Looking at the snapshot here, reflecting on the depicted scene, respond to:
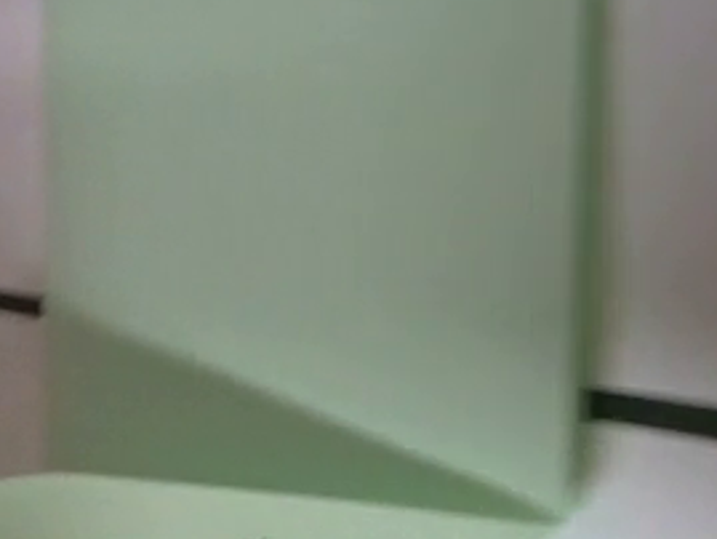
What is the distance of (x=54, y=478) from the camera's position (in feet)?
0.596

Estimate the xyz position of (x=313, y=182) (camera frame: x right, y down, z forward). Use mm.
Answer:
(-7, -12, 146)

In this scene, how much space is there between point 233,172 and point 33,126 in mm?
46

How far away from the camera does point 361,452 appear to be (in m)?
0.145

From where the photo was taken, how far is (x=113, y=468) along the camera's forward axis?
173 mm

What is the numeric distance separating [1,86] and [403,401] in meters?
0.095

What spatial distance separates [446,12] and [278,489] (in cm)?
7.1

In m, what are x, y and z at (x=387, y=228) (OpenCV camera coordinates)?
(0.004, -0.005, 0.140)

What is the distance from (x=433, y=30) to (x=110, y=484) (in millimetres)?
92

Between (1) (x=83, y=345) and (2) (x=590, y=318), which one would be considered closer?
(2) (x=590, y=318)

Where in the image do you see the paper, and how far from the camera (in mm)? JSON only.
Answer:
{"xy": [329, 108], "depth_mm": 143}

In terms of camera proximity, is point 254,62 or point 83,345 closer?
point 254,62

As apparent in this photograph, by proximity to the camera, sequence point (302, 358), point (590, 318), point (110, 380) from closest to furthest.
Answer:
point (590, 318) < point (302, 358) < point (110, 380)

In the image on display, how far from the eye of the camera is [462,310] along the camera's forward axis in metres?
0.135

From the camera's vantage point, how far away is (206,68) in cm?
15.5

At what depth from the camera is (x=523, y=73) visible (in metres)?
0.127

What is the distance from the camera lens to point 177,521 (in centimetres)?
16.5

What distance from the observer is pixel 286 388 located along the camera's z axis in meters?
0.151
